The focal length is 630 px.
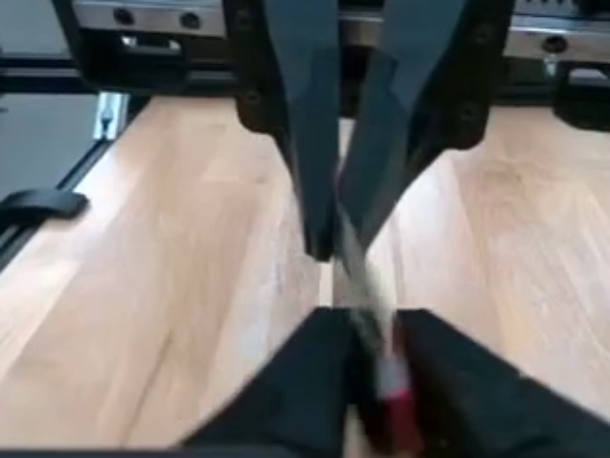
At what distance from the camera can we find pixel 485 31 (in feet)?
0.494

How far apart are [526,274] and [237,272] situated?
0.164 m

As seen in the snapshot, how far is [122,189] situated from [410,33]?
340 mm

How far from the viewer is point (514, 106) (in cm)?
58.8

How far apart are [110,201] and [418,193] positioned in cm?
21.3

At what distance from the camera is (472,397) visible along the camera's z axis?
2.83 inches

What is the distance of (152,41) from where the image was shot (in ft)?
0.665

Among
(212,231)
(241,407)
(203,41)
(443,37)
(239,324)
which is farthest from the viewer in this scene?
(212,231)

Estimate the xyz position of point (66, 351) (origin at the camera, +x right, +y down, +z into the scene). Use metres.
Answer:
(-0.115, 0.059, 0.305)

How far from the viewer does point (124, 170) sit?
18.76 inches

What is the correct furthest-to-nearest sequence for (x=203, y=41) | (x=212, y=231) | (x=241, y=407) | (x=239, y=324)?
(x=212, y=231) > (x=239, y=324) > (x=203, y=41) > (x=241, y=407)

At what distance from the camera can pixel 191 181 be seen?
1.510ft

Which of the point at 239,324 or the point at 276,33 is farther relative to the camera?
the point at 239,324

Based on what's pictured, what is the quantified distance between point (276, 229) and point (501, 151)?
0.697 feet

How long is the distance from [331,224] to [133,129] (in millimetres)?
455

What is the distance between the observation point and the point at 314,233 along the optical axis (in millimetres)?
124

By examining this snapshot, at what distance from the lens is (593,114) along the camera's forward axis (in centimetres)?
18.6

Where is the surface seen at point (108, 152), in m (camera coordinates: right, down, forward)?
(-0.156, -0.061, 0.501)

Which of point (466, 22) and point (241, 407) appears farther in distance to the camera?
point (466, 22)

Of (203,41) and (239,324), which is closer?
(203,41)

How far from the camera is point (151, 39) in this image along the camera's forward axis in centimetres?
20.2

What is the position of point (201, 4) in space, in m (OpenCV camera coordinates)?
(-0.029, -0.063, 0.177)

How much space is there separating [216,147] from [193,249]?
0.495 ft
